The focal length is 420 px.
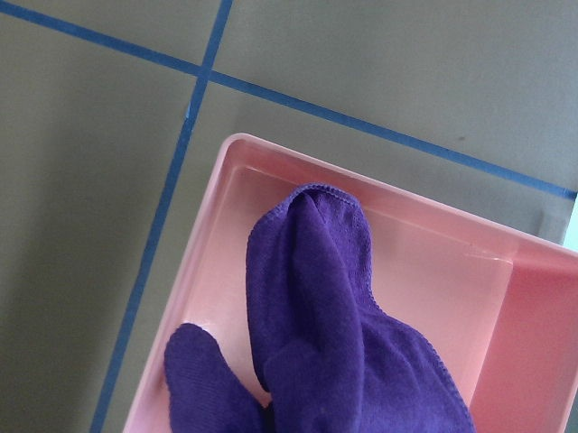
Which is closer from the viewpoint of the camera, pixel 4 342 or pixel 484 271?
pixel 4 342

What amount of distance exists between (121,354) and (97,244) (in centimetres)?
10.3

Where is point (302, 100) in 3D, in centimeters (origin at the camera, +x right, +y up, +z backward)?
(1.1, 11.0, -40.0)

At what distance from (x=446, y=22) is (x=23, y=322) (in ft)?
1.613

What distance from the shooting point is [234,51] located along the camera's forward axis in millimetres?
390

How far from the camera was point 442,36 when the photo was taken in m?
0.420

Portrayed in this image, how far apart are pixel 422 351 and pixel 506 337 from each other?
0.809 feet

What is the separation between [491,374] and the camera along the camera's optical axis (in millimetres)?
412

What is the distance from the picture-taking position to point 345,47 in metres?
0.405

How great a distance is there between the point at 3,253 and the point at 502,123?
1.617 ft

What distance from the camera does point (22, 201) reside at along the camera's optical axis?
1.201ft

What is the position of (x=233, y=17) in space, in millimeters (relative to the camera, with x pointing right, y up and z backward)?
(-53, 184, -389)

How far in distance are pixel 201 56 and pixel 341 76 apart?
0.438ft

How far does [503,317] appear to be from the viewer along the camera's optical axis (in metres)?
0.420

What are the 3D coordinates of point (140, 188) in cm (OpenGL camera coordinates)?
(-13.6, 2.4, -38.0)

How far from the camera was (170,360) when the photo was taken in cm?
18.1

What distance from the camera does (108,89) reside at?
1.228ft

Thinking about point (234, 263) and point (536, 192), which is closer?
point (234, 263)

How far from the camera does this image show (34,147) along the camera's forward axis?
0.366 meters

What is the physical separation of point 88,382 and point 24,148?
217 millimetres
